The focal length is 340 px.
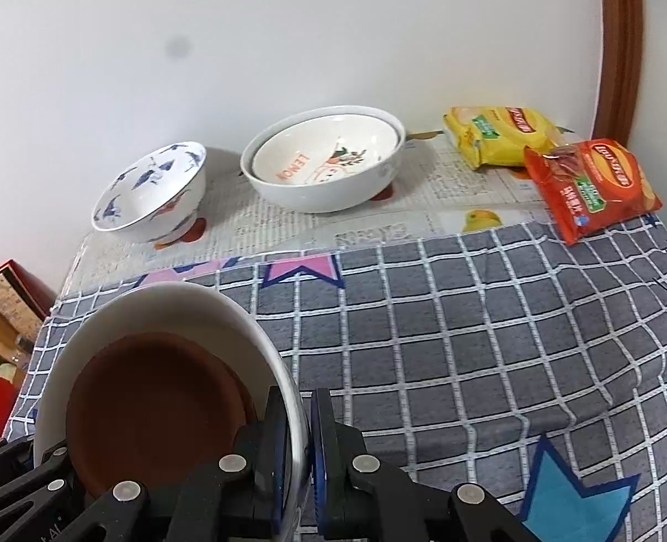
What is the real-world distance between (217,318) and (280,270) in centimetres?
21.4

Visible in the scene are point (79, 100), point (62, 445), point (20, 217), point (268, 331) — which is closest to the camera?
point (62, 445)

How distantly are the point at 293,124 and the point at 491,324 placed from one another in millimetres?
363

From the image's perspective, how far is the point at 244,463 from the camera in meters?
0.071

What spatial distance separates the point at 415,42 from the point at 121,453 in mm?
524

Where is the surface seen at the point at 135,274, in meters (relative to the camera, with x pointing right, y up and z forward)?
(-0.259, 0.002, 0.395)

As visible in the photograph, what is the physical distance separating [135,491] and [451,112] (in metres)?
0.500

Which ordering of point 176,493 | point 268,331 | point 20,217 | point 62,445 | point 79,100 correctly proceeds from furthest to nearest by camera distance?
point 20,217, point 79,100, point 268,331, point 62,445, point 176,493

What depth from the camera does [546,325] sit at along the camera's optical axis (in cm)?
25.6

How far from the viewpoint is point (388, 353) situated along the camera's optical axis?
0.269 metres

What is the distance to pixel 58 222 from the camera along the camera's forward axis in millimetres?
500

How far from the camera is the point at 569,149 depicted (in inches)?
12.08

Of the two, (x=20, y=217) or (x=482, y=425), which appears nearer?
(x=482, y=425)

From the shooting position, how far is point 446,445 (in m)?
0.206

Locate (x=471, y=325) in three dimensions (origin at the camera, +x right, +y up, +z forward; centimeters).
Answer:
(11.8, -4.3, 26.9)

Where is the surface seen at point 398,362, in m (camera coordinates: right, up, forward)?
(0.053, -0.072, 0.263)

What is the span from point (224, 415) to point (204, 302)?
42 millimetres

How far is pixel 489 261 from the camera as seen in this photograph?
30.6 centimetres

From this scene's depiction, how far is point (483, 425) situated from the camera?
209 millimetres

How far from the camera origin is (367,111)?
0.421 meters

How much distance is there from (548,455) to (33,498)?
0.966 feet

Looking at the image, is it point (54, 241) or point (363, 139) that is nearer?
point (363, 139)

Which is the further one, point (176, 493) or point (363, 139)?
point (363, 139)
